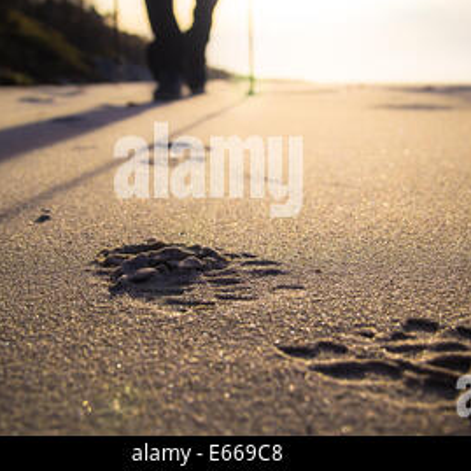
(1) Which is further into the scene, the footprint in sand seen at (x=431, y=358) or the shoe seen at (x=193, y=63)?
Solution: the shoe
